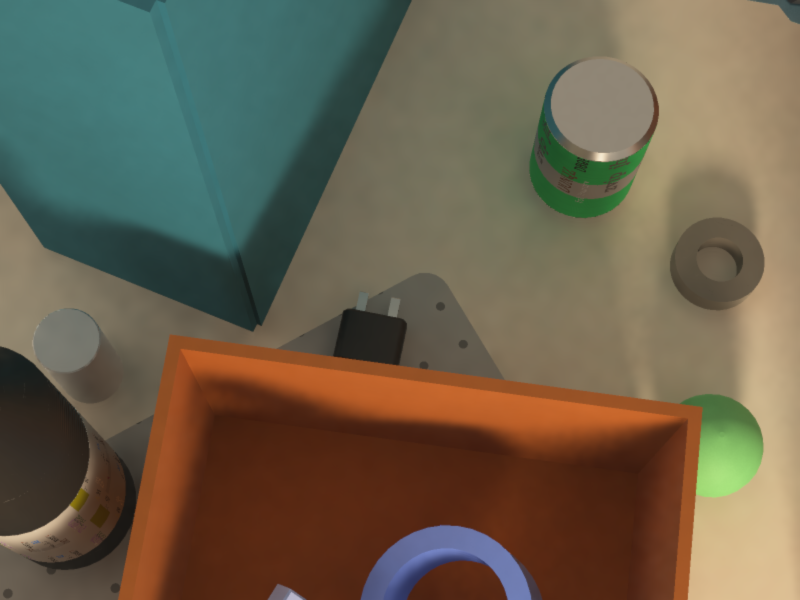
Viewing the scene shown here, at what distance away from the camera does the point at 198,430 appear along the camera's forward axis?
90.3 centimetres

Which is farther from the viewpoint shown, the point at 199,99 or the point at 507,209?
the point at 507,209

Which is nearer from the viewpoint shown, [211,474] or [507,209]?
[211,474]

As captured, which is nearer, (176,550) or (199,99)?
(199,99)

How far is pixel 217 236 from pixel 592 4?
0.400m

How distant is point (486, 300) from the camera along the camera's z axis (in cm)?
99.3

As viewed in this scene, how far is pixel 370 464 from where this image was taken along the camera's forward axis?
95.3 cm

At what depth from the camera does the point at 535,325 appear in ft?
3.241

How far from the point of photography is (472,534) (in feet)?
2.753

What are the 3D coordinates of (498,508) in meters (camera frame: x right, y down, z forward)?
(0.065, 0.137, 0.945)

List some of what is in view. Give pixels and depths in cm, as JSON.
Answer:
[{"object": "ball", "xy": [726, 445], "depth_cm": 89.6}, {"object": "cylinder", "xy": [78, 355], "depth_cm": 89.4}]

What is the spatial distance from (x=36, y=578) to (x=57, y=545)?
0.102 metres

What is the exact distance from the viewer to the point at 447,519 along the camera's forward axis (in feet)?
3.091

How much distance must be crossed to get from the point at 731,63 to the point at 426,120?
22.8 cm

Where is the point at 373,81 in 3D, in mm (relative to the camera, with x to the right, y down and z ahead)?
(-19, -158, 1039)

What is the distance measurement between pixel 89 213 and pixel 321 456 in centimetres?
22.4

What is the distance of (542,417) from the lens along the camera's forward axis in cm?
83.9

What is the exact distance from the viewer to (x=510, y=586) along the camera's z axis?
2.703ft
